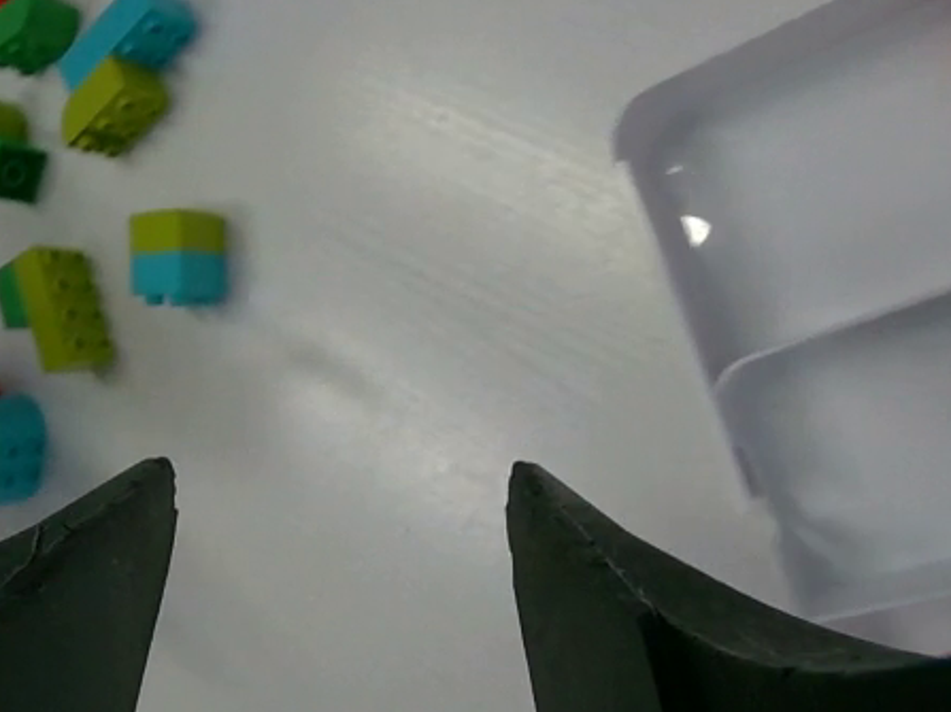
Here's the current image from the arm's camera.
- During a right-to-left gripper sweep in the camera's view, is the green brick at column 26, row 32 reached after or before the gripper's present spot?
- after
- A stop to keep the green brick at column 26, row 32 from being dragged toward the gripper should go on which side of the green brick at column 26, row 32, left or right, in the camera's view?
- right
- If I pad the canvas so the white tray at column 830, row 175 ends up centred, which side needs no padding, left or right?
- left
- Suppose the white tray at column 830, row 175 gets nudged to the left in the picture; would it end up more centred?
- yes
